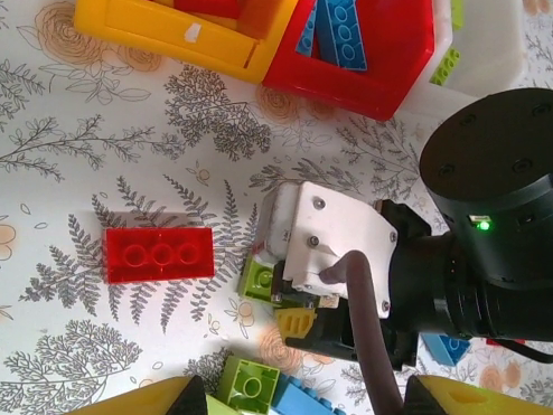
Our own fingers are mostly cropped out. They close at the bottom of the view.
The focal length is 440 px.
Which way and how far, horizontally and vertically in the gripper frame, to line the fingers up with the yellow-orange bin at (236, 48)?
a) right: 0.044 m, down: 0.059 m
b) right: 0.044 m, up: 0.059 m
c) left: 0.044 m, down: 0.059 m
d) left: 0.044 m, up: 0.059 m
d
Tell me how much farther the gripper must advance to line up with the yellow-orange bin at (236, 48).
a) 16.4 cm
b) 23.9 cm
b
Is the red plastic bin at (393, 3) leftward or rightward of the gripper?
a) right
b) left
a
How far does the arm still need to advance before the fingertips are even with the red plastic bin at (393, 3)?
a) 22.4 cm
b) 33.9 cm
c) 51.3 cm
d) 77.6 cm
b
